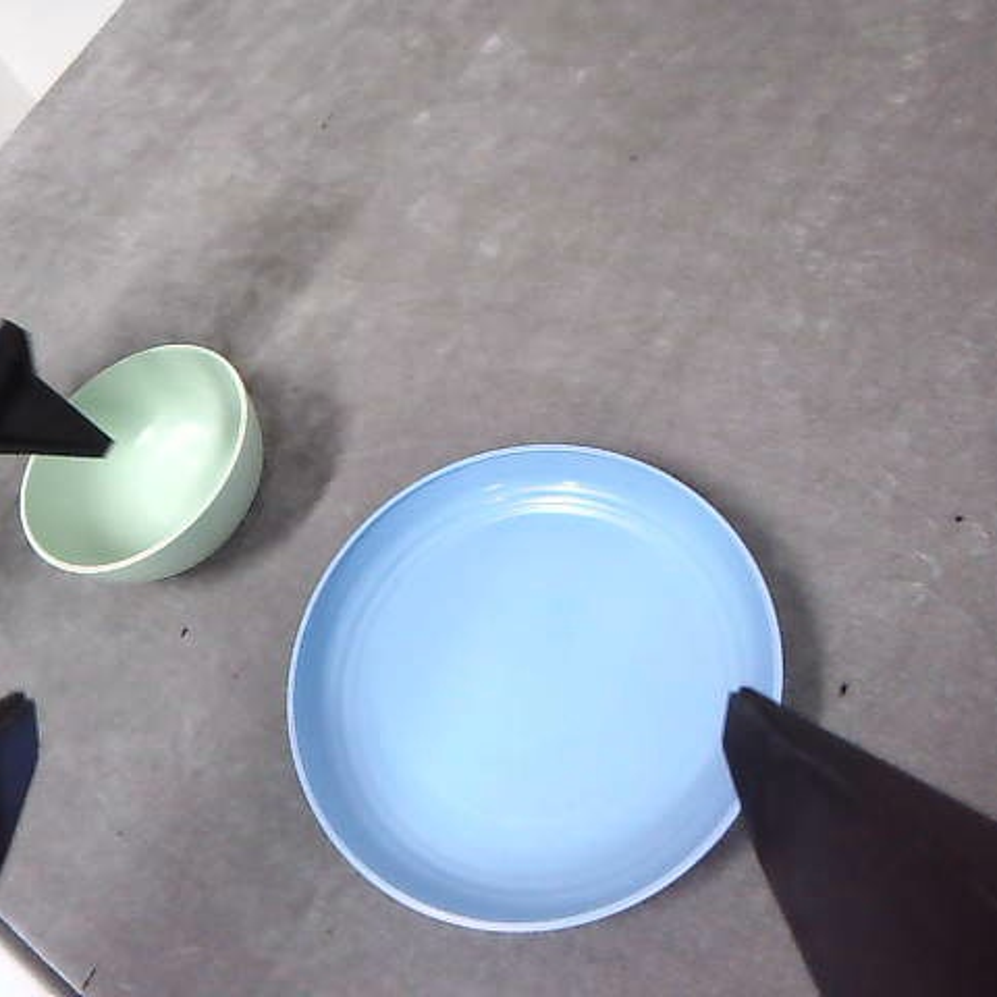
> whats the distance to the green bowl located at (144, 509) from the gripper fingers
The fingertips are 16.5 inches from the green bowl located at (144, 509).
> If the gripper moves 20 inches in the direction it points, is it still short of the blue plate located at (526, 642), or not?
no
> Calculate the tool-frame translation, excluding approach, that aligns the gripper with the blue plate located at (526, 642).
The in-plane displacement from the gripper axis to the blue plate located at (526, 642) amounts to 2.4 inches to the right and 5.1 inches down.
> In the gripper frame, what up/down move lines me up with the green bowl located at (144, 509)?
In gripper coordinates, the vertical correction needed to align with the green bowl located at (144, 509) is 4.8 inches down.
